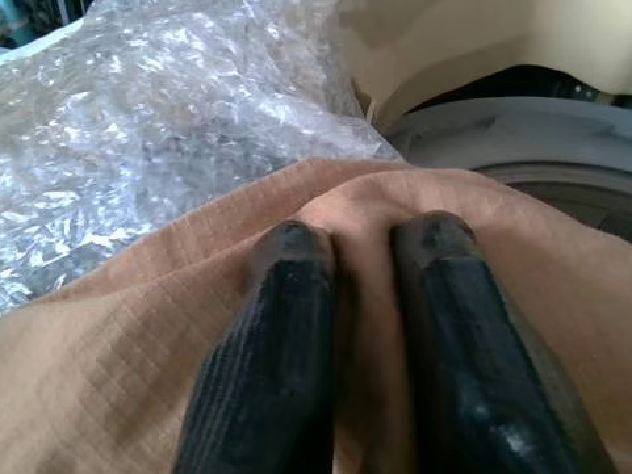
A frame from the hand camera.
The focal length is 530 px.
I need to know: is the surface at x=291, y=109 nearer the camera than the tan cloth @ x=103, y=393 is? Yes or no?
no
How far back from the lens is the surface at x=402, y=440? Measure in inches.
Depth: 2.8 inches.
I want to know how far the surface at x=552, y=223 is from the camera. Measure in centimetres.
Close to 10.5 centimetres.
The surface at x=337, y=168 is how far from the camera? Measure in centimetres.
12.5 centimetres from the camera.
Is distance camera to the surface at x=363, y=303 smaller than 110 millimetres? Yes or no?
yes
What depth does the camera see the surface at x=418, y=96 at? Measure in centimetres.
About 31.2 centimetres.
